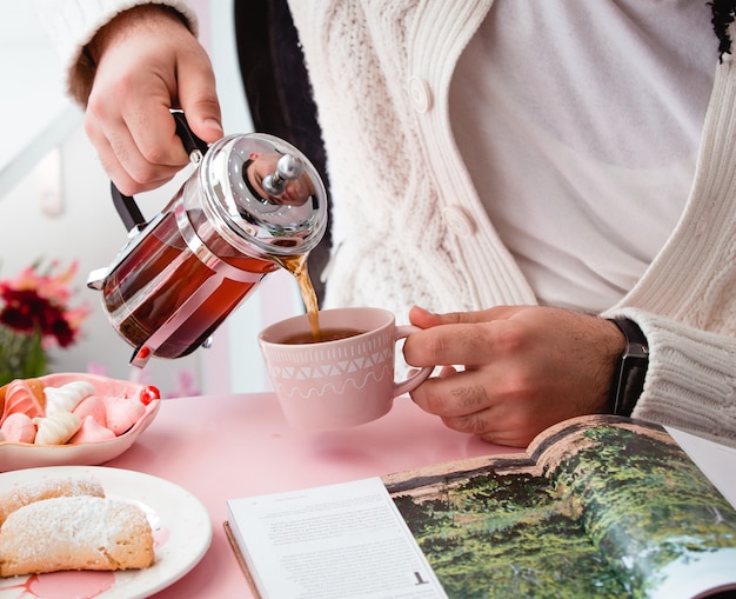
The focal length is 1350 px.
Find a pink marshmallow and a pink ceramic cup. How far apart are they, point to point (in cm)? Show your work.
Pink marshmallow: at (92, 432), depth ≈ 83.6 cm
Pink ceramic cup: at (338, 368), depth ≈ 81.2 cm
Gap across the image ≈ 15.8 cm
Depth gap = 83.6 − 81.2 = 2.4 cm
Straight-line distance = √(gap across the image² + depth gap²) = √(15.8² + 2.4²) = 16.0 cm
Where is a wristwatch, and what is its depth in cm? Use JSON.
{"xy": [629, 368], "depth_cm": 87.0}
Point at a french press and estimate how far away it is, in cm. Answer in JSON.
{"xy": [209, 240], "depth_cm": 81.1}
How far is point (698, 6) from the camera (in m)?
0.951
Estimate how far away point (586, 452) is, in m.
0.765
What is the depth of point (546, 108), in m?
1.018
